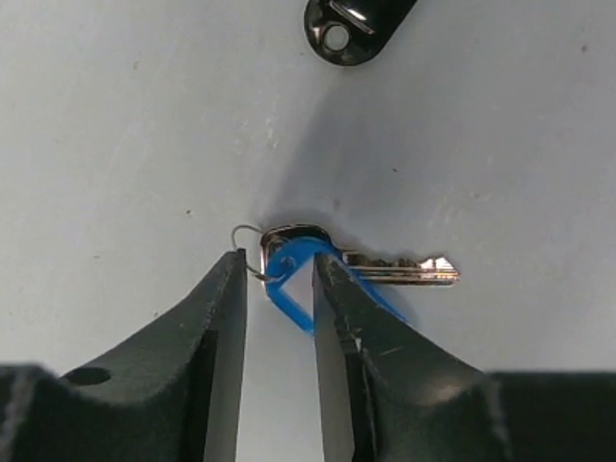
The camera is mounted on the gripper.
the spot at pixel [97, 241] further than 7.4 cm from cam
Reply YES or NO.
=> YES
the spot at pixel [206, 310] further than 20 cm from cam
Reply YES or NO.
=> NO
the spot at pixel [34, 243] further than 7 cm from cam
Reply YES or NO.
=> YES
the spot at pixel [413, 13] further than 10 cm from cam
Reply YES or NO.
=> YES
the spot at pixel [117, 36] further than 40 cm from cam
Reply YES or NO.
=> NO
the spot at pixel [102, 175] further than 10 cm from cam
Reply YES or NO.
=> YES
